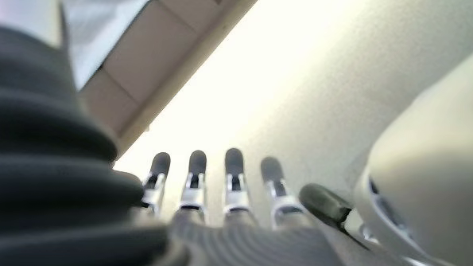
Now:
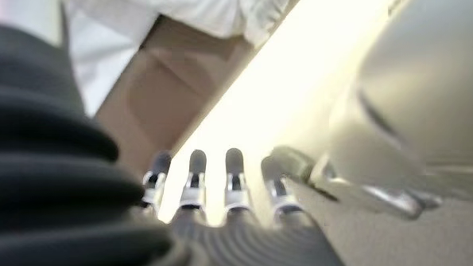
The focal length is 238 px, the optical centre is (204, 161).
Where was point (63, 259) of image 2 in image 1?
on the gripper
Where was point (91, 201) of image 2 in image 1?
on the gripper
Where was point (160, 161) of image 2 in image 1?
on the gripper
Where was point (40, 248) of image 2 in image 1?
on the gripper
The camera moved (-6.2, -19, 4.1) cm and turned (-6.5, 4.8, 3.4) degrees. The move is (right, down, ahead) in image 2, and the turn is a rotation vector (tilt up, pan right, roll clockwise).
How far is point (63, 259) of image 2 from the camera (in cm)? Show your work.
Same point in image 1: it moves with the camera, so can't triangulate
Depth by eye ≈ 4.8 cm
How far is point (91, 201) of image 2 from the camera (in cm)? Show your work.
Same point in image 1: it moves with the camera, so can't triangulate
Depth by eye ≈ 6.0 cm
